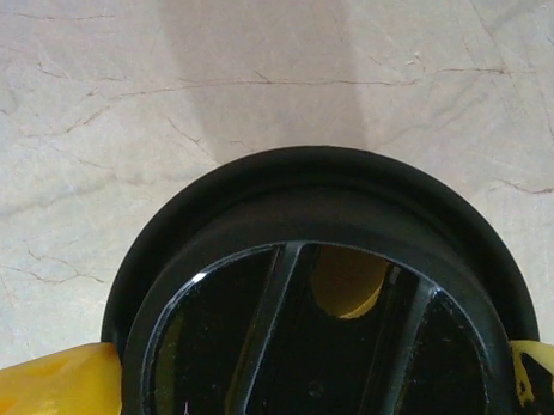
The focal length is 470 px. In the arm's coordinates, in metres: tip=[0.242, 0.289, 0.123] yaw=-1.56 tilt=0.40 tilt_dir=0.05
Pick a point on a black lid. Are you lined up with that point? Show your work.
Black lid: pixel (314, 311)
Spot straight below the gripper: (309, 367)
Offset right in the image ~ 0.001 m
Offset up in the image ~ 0.012 m
Image right, in the arm's axes = (cos(yaw), sin(yaw)) = (cos(-1.56), sin(-1.56)) = (0.011, -1.000)
Image up, in the arm's axes = (-sin(yaw), cos(yaw)) = (1.000, 0.011)
Move = offset right * image right + offset up * image up = 0.001 * (0.011, -1.000) + 0.012 * (1.000, 0.011) = (0.012, -0.001) m
New position = tip + move = (0.242, 0.289) + (0.012, -0.001) = (0.254, 0.288) m
Distance to move = sqrt(0.012**2 + (-0.001)**2) = 0.012 m
Lined up (within 0.02 m)? 0.012 < 0.02, so yes
